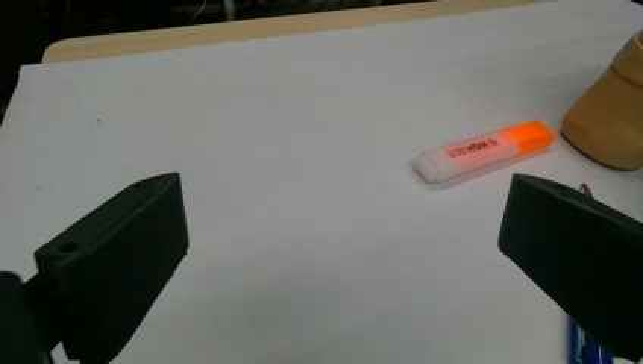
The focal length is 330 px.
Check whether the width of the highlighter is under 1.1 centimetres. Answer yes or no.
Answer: no
